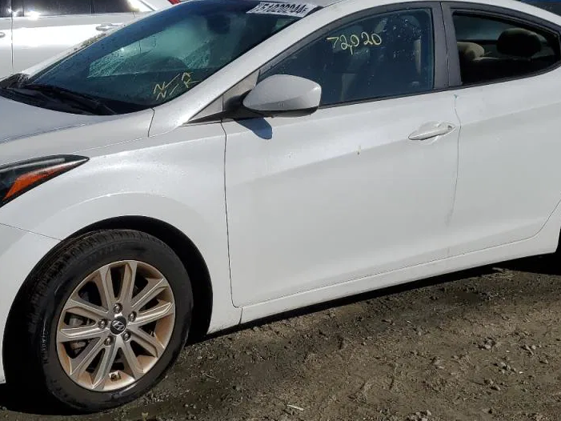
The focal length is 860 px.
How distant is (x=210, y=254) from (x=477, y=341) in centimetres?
149

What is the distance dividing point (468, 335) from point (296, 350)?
0.86 meters

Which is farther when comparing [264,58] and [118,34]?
[118,34]

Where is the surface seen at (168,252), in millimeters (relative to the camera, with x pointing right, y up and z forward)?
(-429, -161, 3278)

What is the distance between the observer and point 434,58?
419 cm

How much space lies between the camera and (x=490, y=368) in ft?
12.7

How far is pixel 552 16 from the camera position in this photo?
4.77 m

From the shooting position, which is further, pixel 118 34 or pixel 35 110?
pixel 118 34

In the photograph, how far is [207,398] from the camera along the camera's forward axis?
11.4 ft

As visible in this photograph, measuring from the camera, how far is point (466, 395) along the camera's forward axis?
362cm

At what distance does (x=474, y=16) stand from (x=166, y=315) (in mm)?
2262

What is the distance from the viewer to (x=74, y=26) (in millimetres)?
7412

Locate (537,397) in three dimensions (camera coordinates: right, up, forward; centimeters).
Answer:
(104, -76, 363)

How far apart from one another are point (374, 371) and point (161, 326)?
100cm

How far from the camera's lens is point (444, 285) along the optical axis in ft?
16.1

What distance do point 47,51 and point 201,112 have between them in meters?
4.33

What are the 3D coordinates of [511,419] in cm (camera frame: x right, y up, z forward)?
(89, -81, 343)

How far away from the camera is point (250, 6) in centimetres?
412

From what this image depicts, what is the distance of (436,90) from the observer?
4.15m

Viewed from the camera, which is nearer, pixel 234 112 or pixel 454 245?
pixel 234 112

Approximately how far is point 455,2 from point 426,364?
1772 mm
